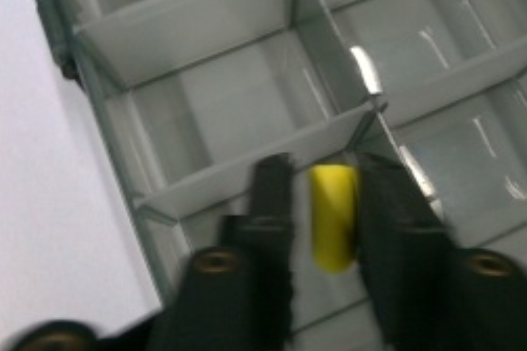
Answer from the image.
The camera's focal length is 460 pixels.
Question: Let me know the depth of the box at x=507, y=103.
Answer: 0.155 m.

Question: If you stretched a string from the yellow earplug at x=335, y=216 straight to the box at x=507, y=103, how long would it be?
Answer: 0.098 m.

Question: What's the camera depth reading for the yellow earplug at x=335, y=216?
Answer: 0.091 m.

